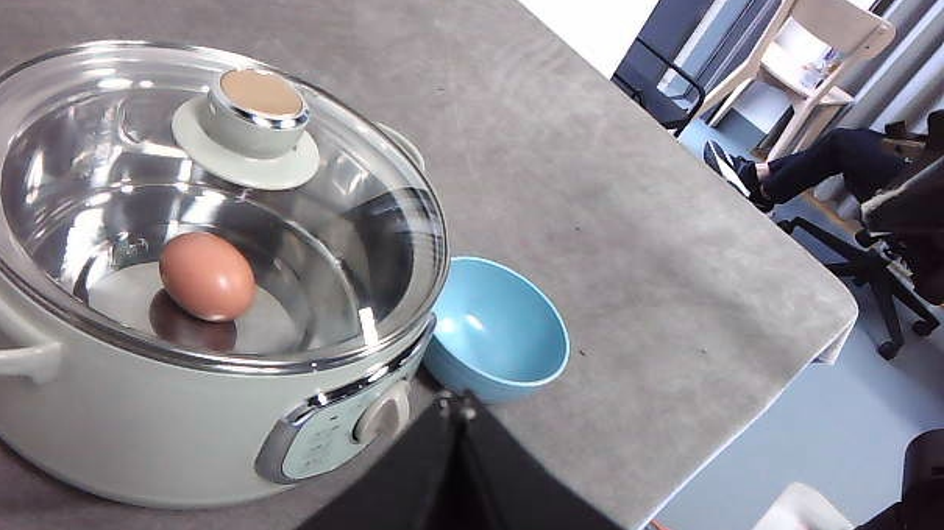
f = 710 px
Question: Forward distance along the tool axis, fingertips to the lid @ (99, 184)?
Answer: It's 283 millimeters.

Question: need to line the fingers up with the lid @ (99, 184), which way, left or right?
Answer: Left, no doubt.

